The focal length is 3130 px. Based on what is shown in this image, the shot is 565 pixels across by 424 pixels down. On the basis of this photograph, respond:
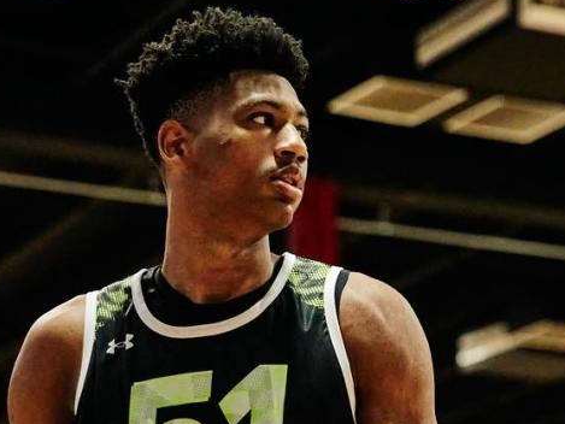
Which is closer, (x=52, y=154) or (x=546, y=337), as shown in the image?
(x=52, y=154)

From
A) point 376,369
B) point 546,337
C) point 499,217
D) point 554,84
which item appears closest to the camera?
point 376,369

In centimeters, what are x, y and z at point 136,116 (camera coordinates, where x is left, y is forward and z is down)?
(23, 492, -15)

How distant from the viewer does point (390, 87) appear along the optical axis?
14103mm

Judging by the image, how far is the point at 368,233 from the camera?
16.9m

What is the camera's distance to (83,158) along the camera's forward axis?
1443 cm

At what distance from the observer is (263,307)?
4568mm

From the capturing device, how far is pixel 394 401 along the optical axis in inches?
171

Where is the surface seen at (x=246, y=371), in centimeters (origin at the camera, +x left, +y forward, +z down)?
(5, 444, 23)

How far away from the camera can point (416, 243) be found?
18.0 m

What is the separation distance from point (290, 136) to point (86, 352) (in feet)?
1.46

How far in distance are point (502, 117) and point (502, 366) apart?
6791mm

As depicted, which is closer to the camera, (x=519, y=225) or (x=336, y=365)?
(x=336, y=365)

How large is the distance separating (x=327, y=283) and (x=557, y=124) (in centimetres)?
995

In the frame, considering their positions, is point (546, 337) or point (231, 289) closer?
point (231, 289)

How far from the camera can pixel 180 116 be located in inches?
186

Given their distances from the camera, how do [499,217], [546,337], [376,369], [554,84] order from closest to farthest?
[376,369]
[554,84]
[499,217]
[546,337]

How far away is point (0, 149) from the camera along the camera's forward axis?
47.3 ft

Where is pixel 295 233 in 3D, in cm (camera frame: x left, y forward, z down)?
(-6, 1432, 10)

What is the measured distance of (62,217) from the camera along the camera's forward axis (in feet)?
55.3

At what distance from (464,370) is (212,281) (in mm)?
17257

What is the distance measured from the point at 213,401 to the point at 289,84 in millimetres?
555

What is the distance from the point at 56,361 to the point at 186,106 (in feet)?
1.42
